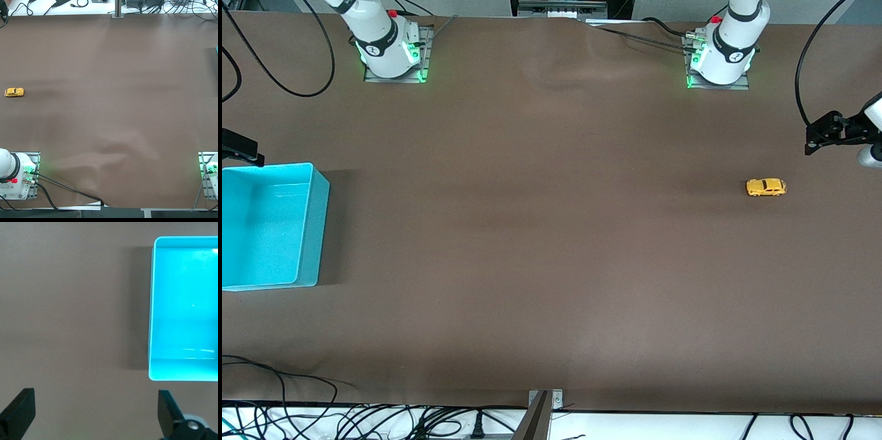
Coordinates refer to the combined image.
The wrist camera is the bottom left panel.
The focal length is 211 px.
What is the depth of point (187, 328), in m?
0.560
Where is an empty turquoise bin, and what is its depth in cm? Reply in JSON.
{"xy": [197, 311], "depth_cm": 54.8}
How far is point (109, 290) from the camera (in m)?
0.549
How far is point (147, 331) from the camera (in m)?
0.570
